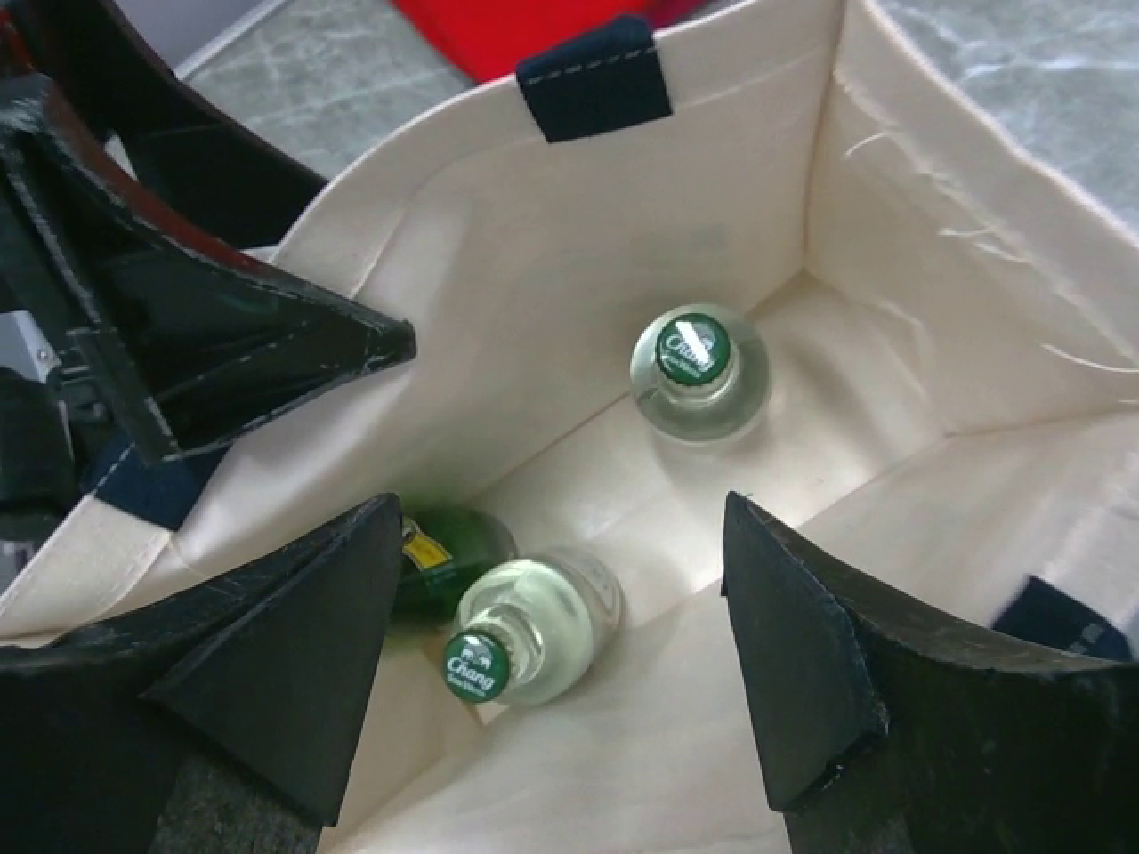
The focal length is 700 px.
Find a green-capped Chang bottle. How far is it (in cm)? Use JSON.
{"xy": [698, 372], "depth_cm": 25.3}
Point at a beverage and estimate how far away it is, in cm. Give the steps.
Pixel: (536, 621)
Opposite edges: (471, 586), (584, 670)
Span in pixels = √((584 - 471)² + (670 - 586)²) = 141 px
Actual span ≈ 6.4 cm
Distance from the camera = focal length × actual span / span in pixels = 700 × 6.4 / 141 = 31.8 cm
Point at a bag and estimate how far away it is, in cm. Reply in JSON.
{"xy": [864, 194], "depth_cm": 23.6}
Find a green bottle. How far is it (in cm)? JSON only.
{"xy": [452, 543], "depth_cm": 35.1}
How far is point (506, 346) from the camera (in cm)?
30.6
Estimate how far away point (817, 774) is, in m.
0.085
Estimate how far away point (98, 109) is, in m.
0.235
